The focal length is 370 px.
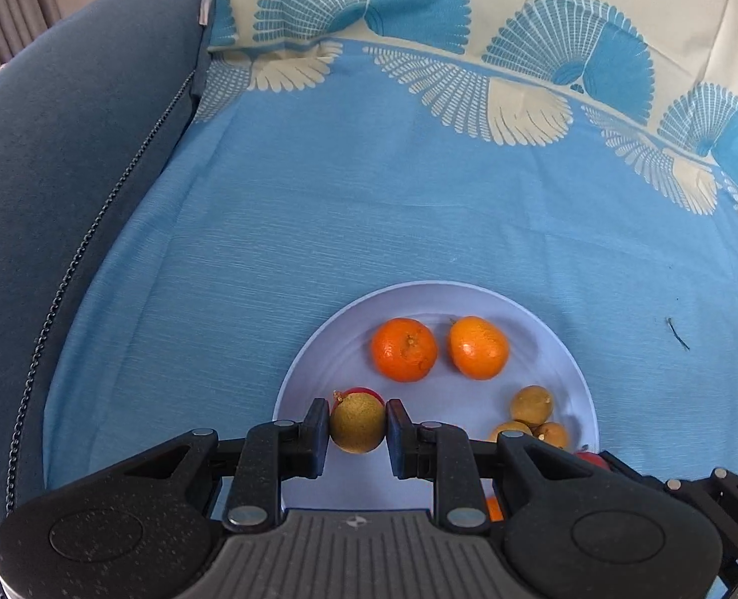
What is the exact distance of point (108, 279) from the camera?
0.725 feet

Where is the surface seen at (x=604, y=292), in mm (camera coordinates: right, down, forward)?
(195, -8, 264)

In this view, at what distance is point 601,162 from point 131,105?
474 mm

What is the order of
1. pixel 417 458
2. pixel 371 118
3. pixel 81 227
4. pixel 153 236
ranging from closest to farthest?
pixel 417 458 < pixel 81 227 < pixel 153 236 < pixel 371 118

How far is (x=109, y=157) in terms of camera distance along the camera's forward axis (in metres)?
0.224

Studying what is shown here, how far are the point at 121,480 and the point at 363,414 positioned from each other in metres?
0.085

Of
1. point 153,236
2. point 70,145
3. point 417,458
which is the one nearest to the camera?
point 417,458

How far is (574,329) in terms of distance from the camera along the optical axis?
0.808ft

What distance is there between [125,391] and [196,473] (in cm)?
17.6

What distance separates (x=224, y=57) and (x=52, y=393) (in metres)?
0.399

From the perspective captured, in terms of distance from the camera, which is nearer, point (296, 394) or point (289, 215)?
point (296, 394)

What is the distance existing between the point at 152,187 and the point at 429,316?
23.9 cm

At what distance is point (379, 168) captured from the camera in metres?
0.296

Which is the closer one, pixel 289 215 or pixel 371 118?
pixel 289 215

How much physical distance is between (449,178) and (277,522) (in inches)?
11.59

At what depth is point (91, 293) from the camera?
21.1 centimetres

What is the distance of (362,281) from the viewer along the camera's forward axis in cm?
24.9

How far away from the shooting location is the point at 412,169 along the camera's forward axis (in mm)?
300

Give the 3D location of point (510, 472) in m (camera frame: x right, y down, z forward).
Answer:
(0.035, 0.041, 0.078)

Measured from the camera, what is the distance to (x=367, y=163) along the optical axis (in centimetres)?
29.7

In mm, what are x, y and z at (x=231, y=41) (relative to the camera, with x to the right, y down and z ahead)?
(-157, -305, 339)

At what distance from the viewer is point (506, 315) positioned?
226 mm

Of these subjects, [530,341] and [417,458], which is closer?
[417,458]
